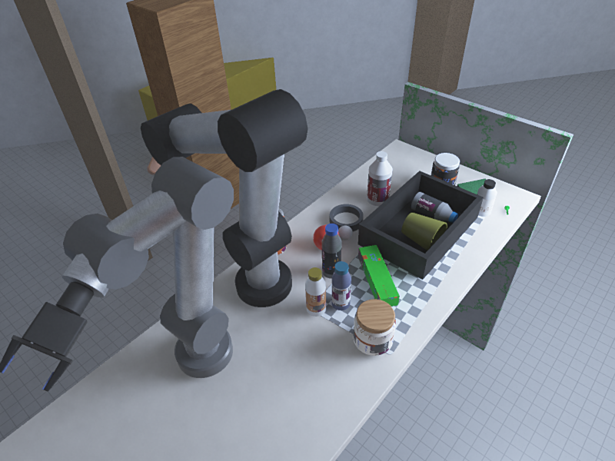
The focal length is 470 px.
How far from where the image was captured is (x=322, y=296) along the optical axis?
104.9 cm

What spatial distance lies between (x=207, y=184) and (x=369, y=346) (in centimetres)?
49.6

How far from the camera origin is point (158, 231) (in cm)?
76.3

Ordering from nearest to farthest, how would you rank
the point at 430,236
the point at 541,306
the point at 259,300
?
the point at 259,300
the point at 430,236
the point at 541,306

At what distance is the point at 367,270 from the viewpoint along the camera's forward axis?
1152 millimetres

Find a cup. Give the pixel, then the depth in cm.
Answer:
[423, 230], 118.5 cm

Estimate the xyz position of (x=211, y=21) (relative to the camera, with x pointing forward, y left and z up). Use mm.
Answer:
(2070, 429, 929)

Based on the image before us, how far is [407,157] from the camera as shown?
1.553 meters

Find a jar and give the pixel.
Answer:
(446, 167)

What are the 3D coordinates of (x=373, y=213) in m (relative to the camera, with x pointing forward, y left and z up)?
(1.238, -0.177, 0.046)

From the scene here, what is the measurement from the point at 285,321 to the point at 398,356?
268 mm

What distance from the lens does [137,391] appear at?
0.969 meters

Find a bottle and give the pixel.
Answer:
(340, 286)

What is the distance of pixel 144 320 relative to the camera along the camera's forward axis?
2.171 metres

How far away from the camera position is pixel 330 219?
4.310ft

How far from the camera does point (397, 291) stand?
1091mm

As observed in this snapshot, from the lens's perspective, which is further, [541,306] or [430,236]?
[541,306]

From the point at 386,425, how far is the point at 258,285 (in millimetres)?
1001

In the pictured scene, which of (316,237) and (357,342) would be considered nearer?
(357,342)

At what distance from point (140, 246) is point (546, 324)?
6.313 feet
